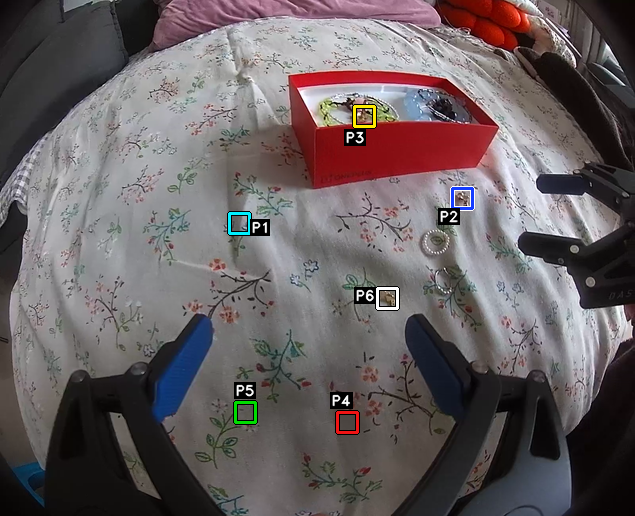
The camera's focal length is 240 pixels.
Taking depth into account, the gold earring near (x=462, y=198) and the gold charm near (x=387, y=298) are 11.7 cm apart.
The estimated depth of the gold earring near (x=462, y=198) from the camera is 17.7 cm.
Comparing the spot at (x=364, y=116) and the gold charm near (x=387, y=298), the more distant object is the spot at (x=364, y=116).
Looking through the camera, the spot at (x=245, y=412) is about 11.4 cm away.
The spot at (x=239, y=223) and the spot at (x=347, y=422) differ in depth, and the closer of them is the spot at (x=347, y=422).
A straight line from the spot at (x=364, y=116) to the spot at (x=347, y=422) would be 21.7 cm long.
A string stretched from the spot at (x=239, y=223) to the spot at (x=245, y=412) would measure 12.2 cm.
